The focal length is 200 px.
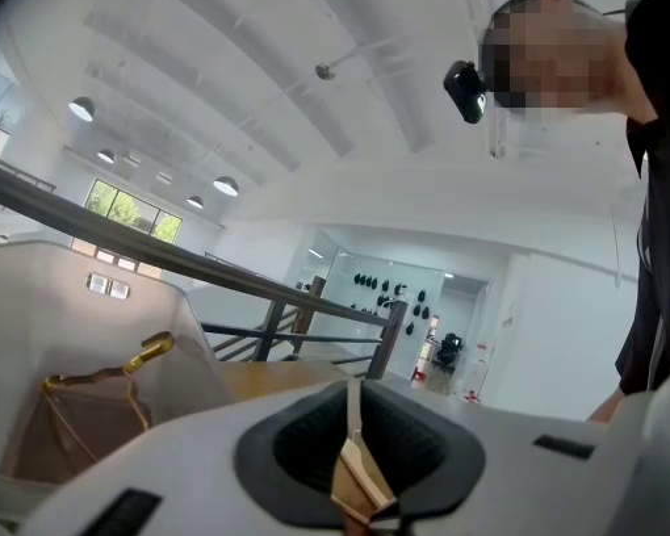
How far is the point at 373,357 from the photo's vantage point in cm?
186.1

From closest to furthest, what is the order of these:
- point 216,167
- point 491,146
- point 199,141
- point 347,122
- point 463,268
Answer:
point 491,146
point 347,122
point 463,268
point 199,141
point 216,167

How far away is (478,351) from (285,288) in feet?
9.268

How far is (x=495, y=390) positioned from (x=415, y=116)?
10.996 ft

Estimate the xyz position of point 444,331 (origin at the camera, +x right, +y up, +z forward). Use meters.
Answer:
(3.298, -1.904, 5.226)

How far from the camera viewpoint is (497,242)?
1.665 m

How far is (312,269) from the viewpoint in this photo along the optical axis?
4932mm

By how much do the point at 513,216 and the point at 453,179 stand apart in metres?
0.880

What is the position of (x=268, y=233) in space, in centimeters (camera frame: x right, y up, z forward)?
(-152.7, 81.0, 447.1)

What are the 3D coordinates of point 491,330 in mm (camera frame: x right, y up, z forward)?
(2540, -987, 2539)

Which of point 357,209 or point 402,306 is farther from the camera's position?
point 357,209

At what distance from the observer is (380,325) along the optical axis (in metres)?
1.759

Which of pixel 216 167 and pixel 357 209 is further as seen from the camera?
pixel 216 167

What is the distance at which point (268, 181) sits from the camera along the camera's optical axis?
5.146 meters

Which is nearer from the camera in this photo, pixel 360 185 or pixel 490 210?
pixel 490 210

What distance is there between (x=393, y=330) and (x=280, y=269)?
8.321 feet

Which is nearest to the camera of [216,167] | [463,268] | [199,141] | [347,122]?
[347,122]

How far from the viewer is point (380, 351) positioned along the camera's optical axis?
6.185 ft

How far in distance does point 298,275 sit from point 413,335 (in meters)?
2.619

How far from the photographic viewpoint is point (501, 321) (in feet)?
6.961

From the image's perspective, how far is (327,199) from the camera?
341.6 centimetres

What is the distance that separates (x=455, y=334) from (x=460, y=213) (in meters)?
4.499

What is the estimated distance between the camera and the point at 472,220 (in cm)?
189.1
